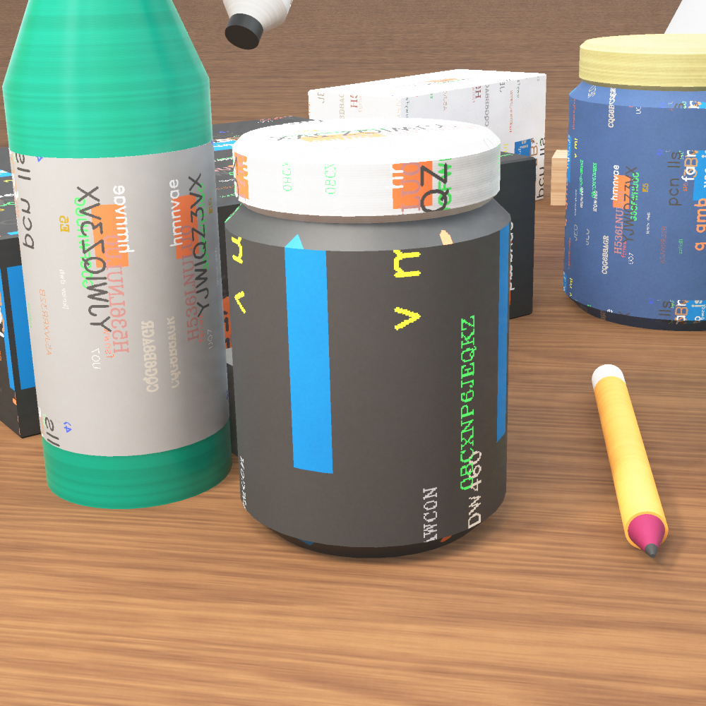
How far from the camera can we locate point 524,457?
341mm

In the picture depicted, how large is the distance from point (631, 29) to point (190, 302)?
197.8 centimetres

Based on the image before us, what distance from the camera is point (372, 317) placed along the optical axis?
0.856ft

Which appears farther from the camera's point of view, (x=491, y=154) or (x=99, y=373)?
(x=99, y=373)

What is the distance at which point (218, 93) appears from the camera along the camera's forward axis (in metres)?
1.277

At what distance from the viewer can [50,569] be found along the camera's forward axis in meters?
0.285

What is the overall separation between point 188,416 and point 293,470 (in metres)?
0.047

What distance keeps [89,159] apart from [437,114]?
34.1 centimetres

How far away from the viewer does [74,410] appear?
30.9cm

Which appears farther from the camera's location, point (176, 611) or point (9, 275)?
point (9, 275)

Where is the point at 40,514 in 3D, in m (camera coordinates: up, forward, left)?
(-0.042, 0.313, 0.081)

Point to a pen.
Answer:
[629, 462]

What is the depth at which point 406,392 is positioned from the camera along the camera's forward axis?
267mm

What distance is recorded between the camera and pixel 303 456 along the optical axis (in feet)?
0.904

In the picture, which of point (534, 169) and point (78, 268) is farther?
point (534, 169)

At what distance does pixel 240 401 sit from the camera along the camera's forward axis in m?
0.290

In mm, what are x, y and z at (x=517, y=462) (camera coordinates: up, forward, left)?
(-31, 338, -46)

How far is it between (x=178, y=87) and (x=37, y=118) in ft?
0.112
